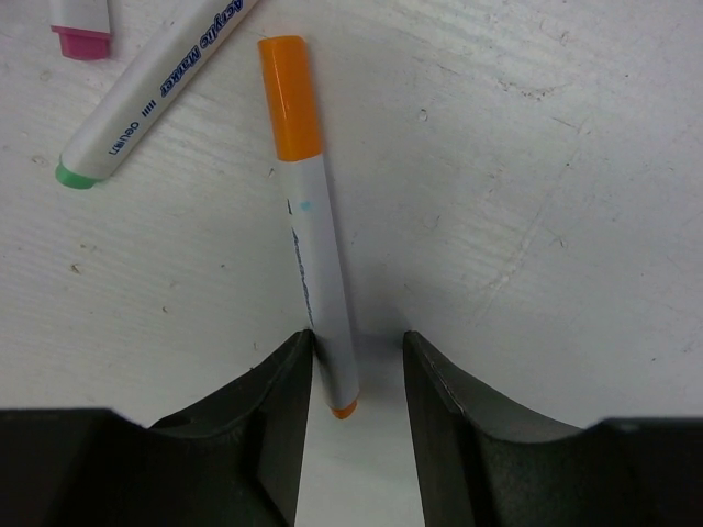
### lateral offset of the green cap near (77, 181) from the gripper fingers?
Left 79 millimetres.

### What lateral offset separates the orange cap near (283, 55) from the gripper's fingertips?
Left 18 millimetres.

### In the direction the gripper is pointing, how far off is the green cap near (77, 181)?
16 millimetres.

### How far forward along the tool axis does the orange cap near (283, 55) sit relative to the gripper's fingertips?
29 millimetres.

